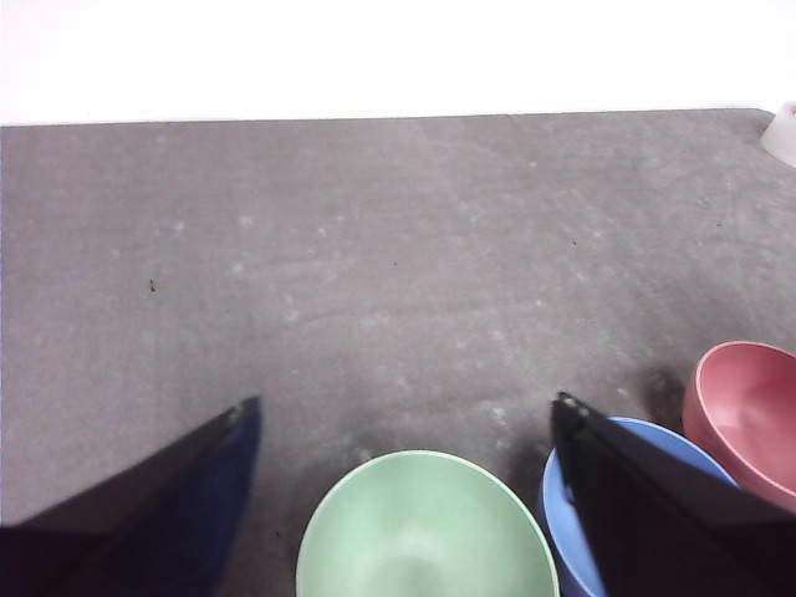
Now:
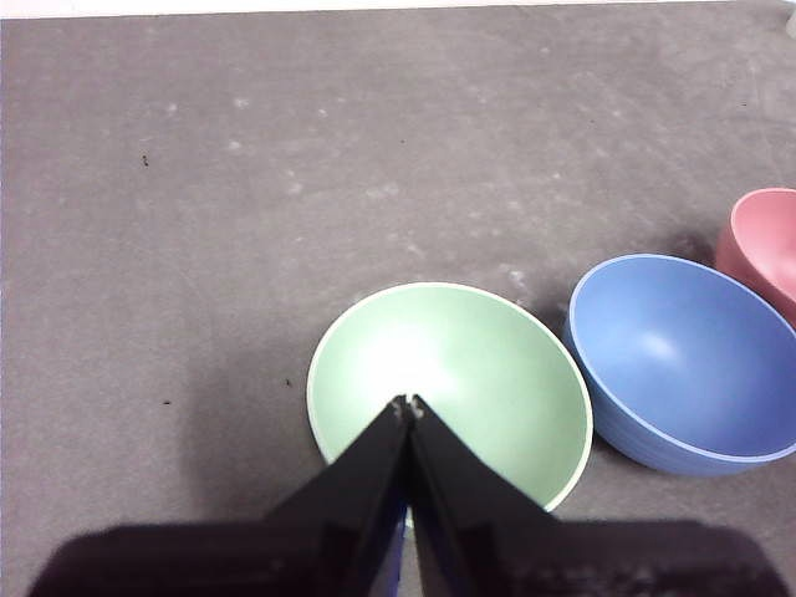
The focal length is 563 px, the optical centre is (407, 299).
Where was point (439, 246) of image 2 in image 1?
[426, 381]
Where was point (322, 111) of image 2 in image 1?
[322, 230]
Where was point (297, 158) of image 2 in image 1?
[296, 282]
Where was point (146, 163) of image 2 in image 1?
[152, 288]
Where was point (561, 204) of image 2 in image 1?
[542, 334]
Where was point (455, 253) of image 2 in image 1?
[441, 388]
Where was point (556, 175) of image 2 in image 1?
[538, 303]
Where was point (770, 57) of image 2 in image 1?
[746, 171]
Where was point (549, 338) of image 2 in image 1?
[522, 514]
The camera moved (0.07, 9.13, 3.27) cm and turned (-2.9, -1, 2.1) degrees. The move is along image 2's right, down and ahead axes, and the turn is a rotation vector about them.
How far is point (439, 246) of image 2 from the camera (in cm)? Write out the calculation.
In image 1: (426, 381)
Lens distortion: small
Without the rotation = (426, 381) rotated by (2.9, 1, -2.1) degrees = (438, 351)
Parallax in y = 351 - 246 = 105 px
Pixels from centre = 351 - 299 = 52 px
Depth = (focal length * move down - pixels from centre * move ahead) / parallax = (563 * 9.13 - 52 * 3.27) / 105 = (5140.19 - 170.04) / 105 = 4970.15 / 105 = 47.3 cm
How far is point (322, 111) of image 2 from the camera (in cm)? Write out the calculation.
In image 1: (322, 230)
Lens distortion: small
Without the rotation = (322, 230) rotated by (2.9, 1, -2.1) degrees = (328, 204)
Parallax in y = 204 - 111 = 93 px
Pixels from centre = 204 - 299 = -95 px
Depth = (focal length * move down - pixels from centre * move ahead) / parallax = (563 * 9.13 - (-95) * 3.27) / 93 = (5140.19 - (-310.65)) / 93 = 5450.84 / 93 = 58.6 cm
